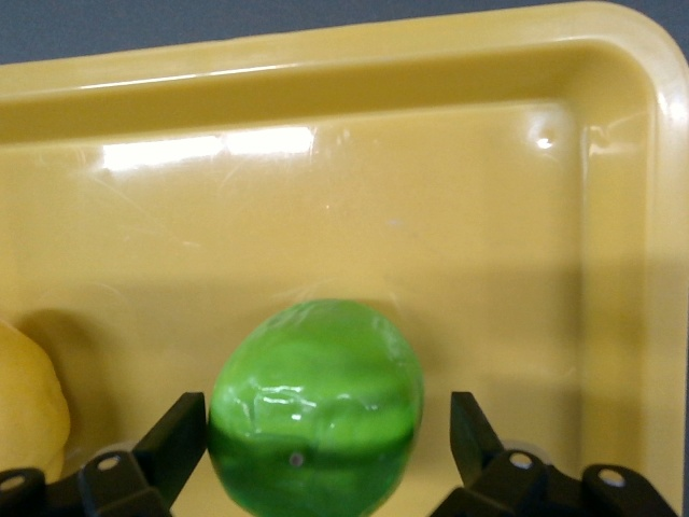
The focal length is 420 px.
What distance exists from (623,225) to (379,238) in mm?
92

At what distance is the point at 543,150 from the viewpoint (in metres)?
0.168

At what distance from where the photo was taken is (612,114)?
0.495 ft

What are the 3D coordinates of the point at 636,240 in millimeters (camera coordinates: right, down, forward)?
(103, -7, 147)

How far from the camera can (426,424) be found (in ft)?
0.618

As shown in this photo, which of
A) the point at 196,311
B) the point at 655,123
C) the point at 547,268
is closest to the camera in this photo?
the point at 655,123

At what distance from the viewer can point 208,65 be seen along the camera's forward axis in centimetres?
15.1

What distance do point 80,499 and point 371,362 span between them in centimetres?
8.5

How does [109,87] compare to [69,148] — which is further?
[69,148]

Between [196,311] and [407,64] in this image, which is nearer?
[407,64]

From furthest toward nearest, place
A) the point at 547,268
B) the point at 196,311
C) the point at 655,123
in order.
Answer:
the point at 196,311 > the point at 547,268 > the point at 655,123

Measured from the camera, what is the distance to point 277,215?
0.606ft

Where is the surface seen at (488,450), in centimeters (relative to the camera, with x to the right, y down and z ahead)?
(3.8, 5.2, 11.3)

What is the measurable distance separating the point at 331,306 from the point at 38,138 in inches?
6.23

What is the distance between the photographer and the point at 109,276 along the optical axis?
19.8 centimetres

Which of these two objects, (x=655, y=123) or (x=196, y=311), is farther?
(x=196, y=311)

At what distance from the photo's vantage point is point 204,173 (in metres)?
0.186

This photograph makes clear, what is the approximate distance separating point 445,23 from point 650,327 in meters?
0.128

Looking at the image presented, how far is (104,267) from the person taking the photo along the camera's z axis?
0.198 meters

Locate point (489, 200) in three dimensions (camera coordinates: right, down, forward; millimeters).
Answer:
(59, -25, 173)

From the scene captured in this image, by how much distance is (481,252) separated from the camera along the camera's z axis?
0.176 m

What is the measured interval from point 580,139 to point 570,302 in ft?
0.217

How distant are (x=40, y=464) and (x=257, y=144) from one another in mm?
162
